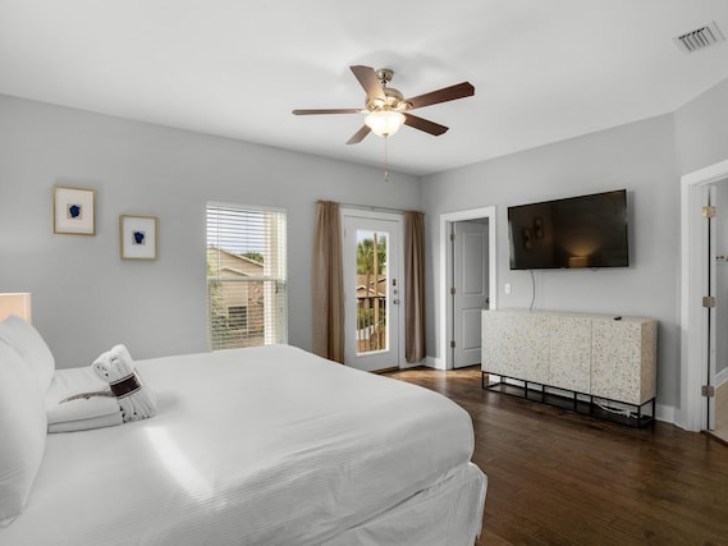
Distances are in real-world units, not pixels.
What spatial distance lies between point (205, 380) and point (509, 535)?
178 cm

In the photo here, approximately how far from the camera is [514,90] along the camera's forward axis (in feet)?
10.4

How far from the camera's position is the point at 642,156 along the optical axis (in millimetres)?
3774

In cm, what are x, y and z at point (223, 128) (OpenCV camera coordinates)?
(-134, -138, 403)

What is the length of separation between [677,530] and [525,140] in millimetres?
3564

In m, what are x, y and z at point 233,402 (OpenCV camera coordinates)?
(-0.60, 0.60, 1.94)

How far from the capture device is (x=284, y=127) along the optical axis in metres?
3.99

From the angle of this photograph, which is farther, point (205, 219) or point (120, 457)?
point (205, 219)

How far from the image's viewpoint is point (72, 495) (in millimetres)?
1187

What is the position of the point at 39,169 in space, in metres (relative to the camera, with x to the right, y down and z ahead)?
(-2.60, -0.83, 3.41)

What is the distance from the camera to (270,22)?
2339 mm

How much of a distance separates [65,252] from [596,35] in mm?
4180

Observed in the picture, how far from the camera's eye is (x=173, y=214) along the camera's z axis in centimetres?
400

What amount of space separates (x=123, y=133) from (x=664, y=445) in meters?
5.15

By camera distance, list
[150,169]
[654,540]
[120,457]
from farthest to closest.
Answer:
[150,169], [654,540], [120,457]

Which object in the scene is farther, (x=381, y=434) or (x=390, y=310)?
(x=390, y=310)

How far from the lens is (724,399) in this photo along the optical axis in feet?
13.5

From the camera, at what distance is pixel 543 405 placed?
411cm

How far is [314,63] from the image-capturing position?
9.11 ft

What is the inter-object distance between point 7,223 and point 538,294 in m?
4.93

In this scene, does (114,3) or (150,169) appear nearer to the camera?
(114,3)

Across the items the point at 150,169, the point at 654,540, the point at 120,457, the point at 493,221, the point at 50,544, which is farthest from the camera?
the point at 493,221

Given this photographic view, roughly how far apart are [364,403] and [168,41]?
2401mm
